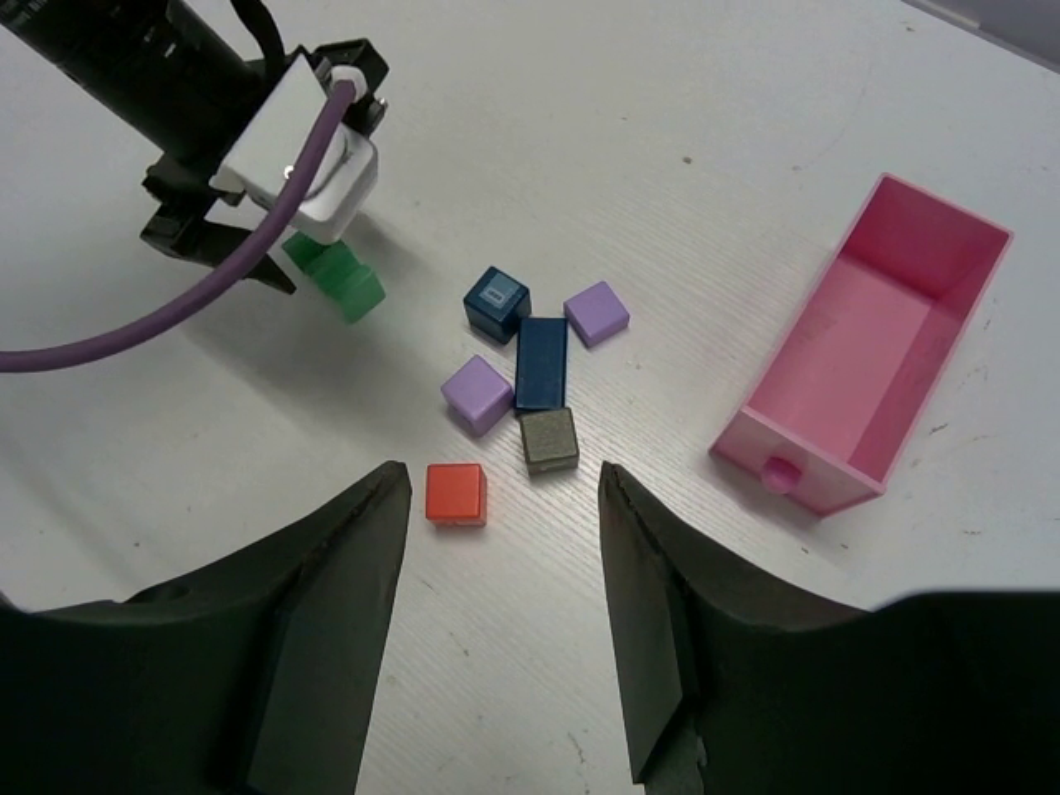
Camera-to-smaller purple cube at x=476, y=393 range (millimeters)?
I'd estimate 365 mm.
How much distance separates the camera from the long dark blue block at x=542, y=335 (millimeters)?
Estimated at 391 mm.
wondering how long the pink box is
Report lengths in millimeters.
Around 180 mm, longest side.
Can you estimate how wide the smaller purple cube at x=476, y=393 actually is (millimeters)?
Close to 37 mm.
The pink box at x=825, y=421 and the smaller purple cube at x=476, y=393: distance (millimeters)?
I'd say 205 mm.
Could you tell me whether the long dark blue block at x=542, y=335 would fit into a gap 71 mm wide?
yes
Set the gripper width for the grey-brown cube at x=550, y=439: how wide is it (millimeters)?
28 mm wide.
